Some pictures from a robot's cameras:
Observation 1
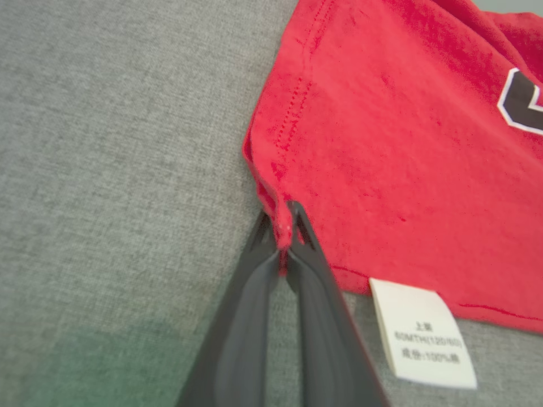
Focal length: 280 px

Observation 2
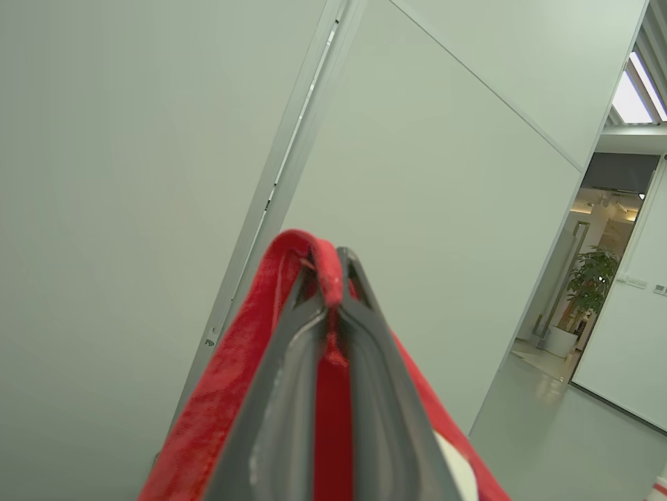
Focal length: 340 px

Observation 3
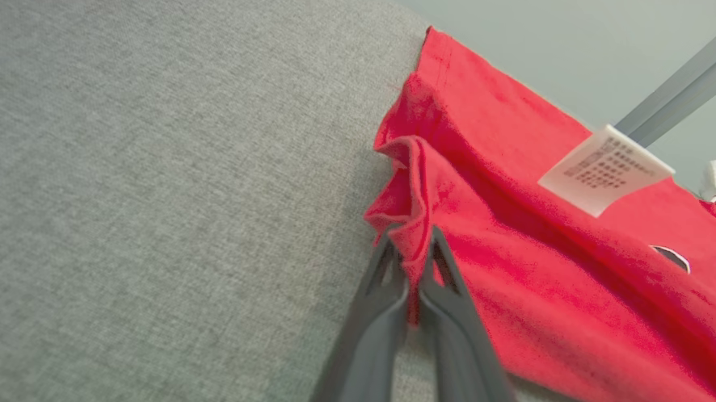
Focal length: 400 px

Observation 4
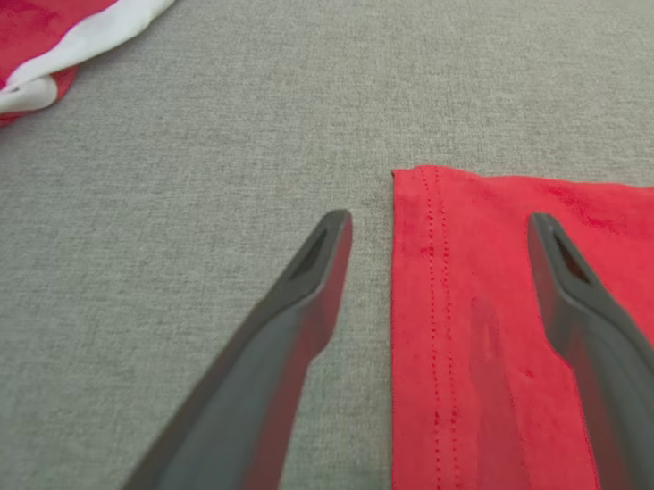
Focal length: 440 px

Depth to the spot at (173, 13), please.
I'd estimate 0.238 m.
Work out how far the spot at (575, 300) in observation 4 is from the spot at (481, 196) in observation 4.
Approximately 0.090 m.
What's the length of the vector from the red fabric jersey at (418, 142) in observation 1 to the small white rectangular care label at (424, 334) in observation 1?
I get 0.092 m.
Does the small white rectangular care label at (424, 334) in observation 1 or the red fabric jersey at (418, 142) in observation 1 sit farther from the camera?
It would be the red fabric jersey.
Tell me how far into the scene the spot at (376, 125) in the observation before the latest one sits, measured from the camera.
I'd estimate 0.178 m.
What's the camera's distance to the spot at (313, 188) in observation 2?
Approximately 0.703 m.
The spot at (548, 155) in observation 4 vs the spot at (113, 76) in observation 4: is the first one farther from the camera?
no
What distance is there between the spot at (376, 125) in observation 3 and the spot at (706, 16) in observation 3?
It comes to 0.543 m.
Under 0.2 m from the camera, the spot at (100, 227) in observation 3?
yes
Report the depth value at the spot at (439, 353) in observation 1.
0.085 m.
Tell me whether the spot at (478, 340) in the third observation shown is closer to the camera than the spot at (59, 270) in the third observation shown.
yes
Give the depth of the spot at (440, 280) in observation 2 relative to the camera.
Its depth is about 0.986 m.
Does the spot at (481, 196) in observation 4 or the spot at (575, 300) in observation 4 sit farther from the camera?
The more distant is the spot at (481, 196) in observation 4.
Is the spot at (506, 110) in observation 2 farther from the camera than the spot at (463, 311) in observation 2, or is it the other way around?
That's the spot at (463, 311) in observation 2.
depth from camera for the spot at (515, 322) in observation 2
Estimated at 1.252 m.
